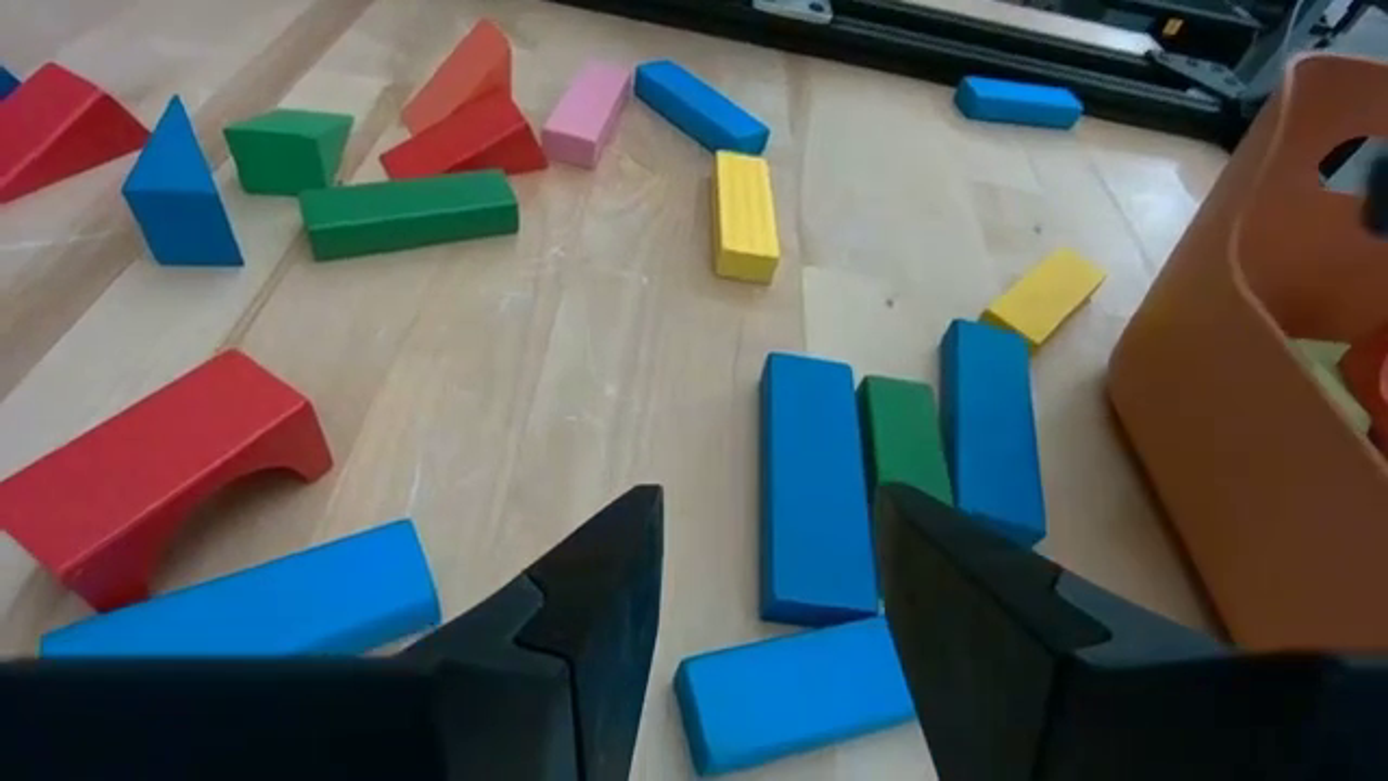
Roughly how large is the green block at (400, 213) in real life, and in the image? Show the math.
Actual span ≈ 7.2 cm
Edge pixels: (307, 226), (516, 197)
Apparent span = sqrt((516 - 307)^2 + (226 - 197)^2) = 211 px
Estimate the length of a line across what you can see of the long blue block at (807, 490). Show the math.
Actual span ≈ 3.1 cm
Edge pixels: (762, 490), (864, 490)
Apparent span = 864 - 762 = 102 px
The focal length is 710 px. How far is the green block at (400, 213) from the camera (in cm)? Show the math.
Depth = focal length * actual span / apparent span = 710 * 7.2 / 211 = 24.2 cm
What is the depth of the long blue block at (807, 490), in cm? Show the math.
Depth = focal length * actual span / apparent span = 710 * 3.1 / 102 = 21.6 cm
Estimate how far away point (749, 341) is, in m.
0.262
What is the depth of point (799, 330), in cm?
27.1
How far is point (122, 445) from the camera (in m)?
0.159
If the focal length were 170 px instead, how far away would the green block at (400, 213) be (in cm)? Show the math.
Depth = focal length * actual span / apparent span = 170 * 7.2 / 211 = 5.8 cm
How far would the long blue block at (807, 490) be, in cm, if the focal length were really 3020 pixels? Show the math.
Depth = focal length * actual span / apparent span = 3020 * 3.1 / 102 = 91.8 cm
